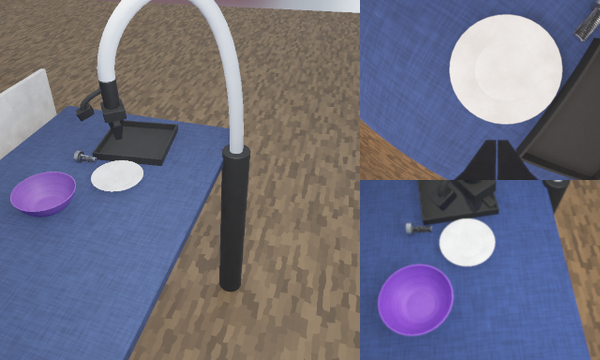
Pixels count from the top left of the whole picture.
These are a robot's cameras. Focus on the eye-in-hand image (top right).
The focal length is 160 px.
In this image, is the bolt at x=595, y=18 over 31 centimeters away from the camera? no
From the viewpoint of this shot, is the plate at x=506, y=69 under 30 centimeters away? yes
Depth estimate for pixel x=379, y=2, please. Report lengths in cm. around 21.2 centimeters
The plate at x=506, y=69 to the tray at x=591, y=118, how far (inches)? around 6.8 inches
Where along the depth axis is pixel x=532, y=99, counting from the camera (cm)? around 22.3 centimeters
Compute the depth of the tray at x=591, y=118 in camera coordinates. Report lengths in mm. around 225 millimeters
